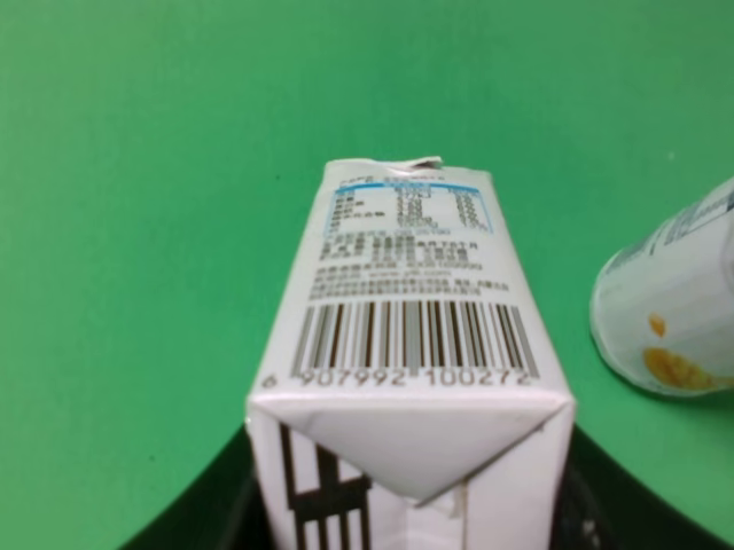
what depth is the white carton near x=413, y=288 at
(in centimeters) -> 9.5 centimeters
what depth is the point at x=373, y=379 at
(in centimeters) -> 8.0 centimeters
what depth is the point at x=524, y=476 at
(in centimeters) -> 8.2 centimeters
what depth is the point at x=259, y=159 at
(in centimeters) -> 21.5 centimeters
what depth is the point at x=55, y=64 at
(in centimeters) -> 21.8 centimeters
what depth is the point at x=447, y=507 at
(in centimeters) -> 8.4 centimeters
